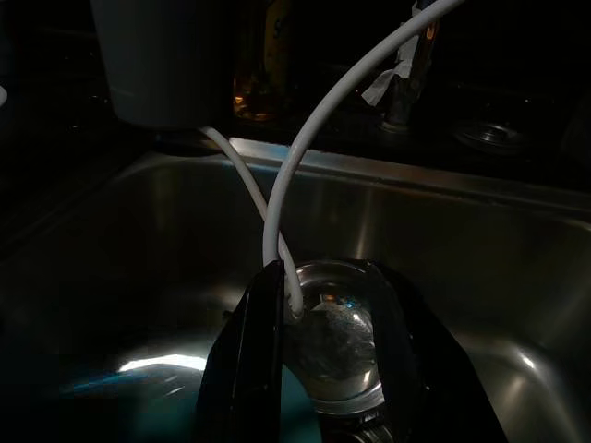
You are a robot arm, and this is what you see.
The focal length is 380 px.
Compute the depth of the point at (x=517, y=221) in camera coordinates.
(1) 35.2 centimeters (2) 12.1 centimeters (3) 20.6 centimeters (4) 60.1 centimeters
(1) 35.2 centimeters
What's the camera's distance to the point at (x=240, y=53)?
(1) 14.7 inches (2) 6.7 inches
(1) 14.7 inches
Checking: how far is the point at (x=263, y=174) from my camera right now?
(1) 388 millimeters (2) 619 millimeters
(1) 388 millimeters
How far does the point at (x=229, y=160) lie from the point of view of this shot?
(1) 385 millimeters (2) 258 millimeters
(1) 385 millimeters
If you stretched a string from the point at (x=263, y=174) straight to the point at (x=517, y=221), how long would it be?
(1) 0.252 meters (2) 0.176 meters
(1) 0.252 meters
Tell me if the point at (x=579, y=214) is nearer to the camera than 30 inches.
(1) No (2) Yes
(2) Yes
